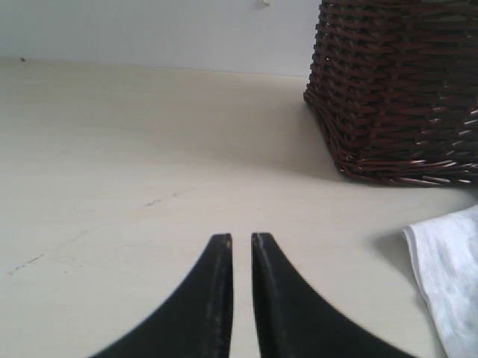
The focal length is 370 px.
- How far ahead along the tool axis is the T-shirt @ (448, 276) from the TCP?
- Close to 15.4 cm.
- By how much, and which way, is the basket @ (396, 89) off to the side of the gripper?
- 14.8 cm right, approximately.
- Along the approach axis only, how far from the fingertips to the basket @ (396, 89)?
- It's 25.0 cm.
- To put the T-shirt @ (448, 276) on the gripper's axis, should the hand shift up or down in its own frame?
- You'd move down.
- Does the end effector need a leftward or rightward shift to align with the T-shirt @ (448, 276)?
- It's right for the T-shirt @ (448, 276).
